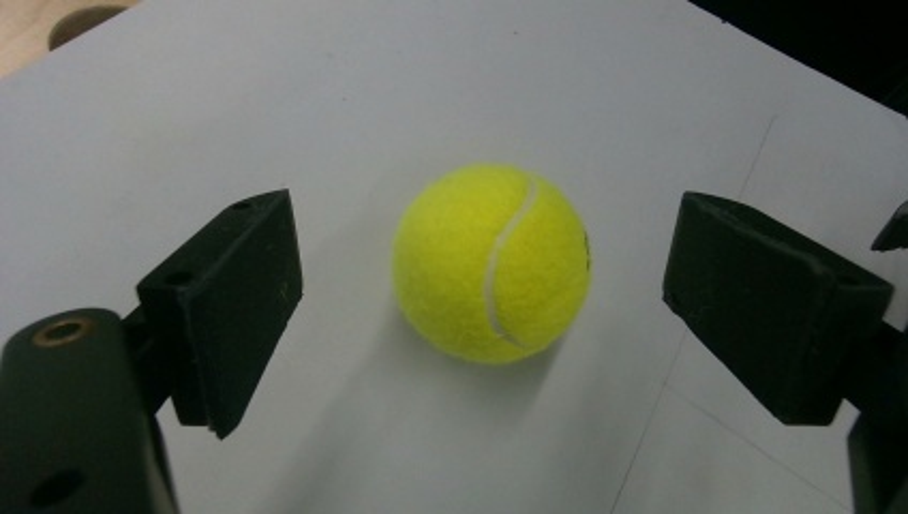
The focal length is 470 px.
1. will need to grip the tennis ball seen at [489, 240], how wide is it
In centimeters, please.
6.3 centimeters
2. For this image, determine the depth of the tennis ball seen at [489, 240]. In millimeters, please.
131 millimeters
